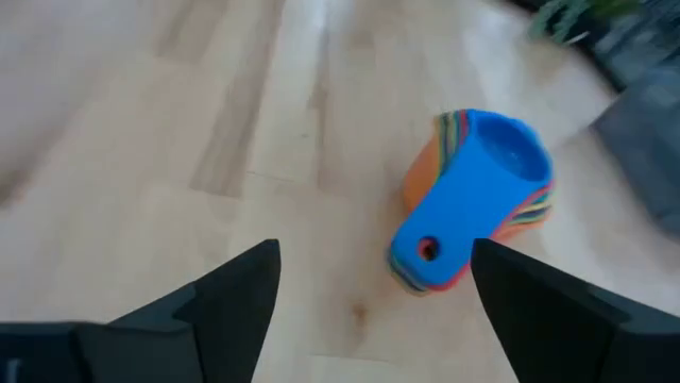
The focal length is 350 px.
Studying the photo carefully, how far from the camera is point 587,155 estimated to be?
1.264 ft

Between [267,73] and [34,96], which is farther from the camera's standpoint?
[267,73]

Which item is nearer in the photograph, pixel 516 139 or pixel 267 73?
pixel 516 139

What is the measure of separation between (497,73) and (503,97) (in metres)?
0.051

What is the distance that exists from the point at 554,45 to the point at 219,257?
64.6cm

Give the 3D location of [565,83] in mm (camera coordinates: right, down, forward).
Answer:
(322, -158, 493)

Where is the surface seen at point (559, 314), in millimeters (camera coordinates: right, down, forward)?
(44, 24, 69)

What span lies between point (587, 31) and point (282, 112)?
23.82 inches

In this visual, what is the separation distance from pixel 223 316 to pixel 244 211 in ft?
0.413

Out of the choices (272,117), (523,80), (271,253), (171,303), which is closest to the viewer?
(171,303)

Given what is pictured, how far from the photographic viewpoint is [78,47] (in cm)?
21.2

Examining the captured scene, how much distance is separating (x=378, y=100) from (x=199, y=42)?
0.149m

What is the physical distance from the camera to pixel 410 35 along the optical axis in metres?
0.397

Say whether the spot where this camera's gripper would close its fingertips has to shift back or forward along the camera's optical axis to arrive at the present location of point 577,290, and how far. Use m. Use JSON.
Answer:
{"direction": "back", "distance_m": 0.040}

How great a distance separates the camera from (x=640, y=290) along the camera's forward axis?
10.93 inches

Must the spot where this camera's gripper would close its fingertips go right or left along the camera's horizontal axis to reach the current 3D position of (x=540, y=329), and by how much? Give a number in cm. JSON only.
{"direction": "right", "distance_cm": 3.3}

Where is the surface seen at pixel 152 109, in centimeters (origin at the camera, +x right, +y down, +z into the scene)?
(-11.5, -5.1, 20.6)

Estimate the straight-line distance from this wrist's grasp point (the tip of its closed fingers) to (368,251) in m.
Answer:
0.096

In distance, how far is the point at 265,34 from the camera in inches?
11.50

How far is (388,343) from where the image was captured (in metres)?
0.176

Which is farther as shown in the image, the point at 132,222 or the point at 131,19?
the point at 131,19

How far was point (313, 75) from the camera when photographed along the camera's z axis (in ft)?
0.934

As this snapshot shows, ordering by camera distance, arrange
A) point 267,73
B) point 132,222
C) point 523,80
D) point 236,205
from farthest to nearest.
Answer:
point 523,80 → point 267,73 → point 236,205 → point 132,222

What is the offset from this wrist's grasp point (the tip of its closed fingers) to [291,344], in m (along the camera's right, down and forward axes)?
(-0.034, 0.051, 0.049)

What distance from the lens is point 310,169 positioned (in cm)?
22.4

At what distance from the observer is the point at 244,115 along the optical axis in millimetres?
230

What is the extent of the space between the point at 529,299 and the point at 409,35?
1.247 feet
